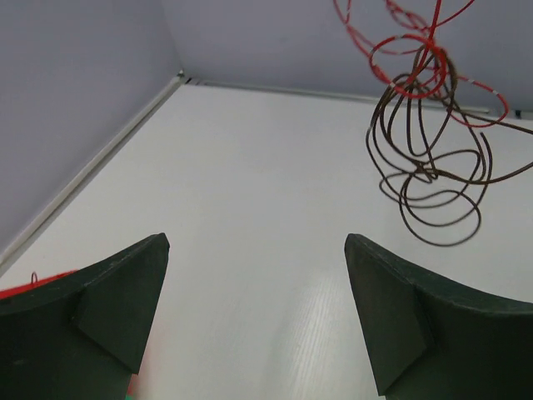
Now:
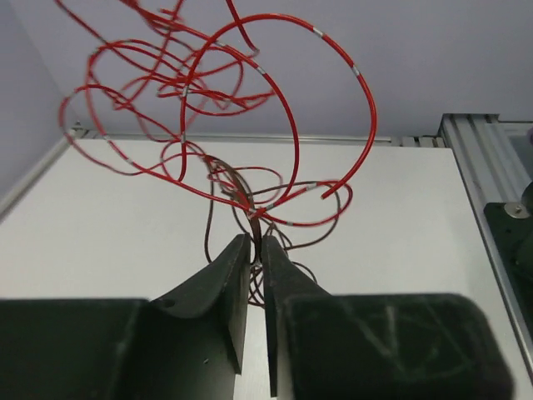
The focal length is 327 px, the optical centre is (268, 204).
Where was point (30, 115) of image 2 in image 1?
[148, 59]
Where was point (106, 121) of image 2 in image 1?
[207, 71]
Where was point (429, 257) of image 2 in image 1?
[518, 222]
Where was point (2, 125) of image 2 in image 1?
[128, 65]
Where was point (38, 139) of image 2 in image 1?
[151, 82]
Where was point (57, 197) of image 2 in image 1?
[166, 131]
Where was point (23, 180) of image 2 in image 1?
[138, 116]
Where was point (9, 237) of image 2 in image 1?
[129, 159]
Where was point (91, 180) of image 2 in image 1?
[195, 120]
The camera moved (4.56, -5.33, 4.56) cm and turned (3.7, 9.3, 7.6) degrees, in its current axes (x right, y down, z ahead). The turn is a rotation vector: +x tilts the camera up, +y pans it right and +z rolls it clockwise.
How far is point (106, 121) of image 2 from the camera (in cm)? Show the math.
Match in image 1: (207, 71)
Lens distortion: small
With the camera's turn undone = (207, 71) rotated by (-3.7, -9.3, -7.6) degrees = (136, 102)
Parallax in x = 136 − 106 = 30 px
Pixels from centre = 136 − 268 = -132 px
Depth = (focal length × move right − pixels from centre × move ahead) / parallax = (327 × 4.56 − (-132) × 4.56) / 30 = (1491.12 − (-601.92)) / 30 = 2093.04 / 30 = 69.8 cm
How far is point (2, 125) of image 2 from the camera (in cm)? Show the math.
Match in image 1: (128, 65)
Lens distortion: small
With the camera's turn undone = (128, 65) rotated by (-3.7, -9.3, -7.6) degrees = (47, 102)
Parallax in x = 47 − 2 = 45 px
Pixels from centre = 47 − 268 = -221 px
Depth = (focal length × move right − pixels from centre × move ahead) / parallax = (327 × 4.56 − (-221) × 4.56) / 45 = (1491.12 − (-1007.76)) / 45 = 2498.88 / 45 = 55.5 cm
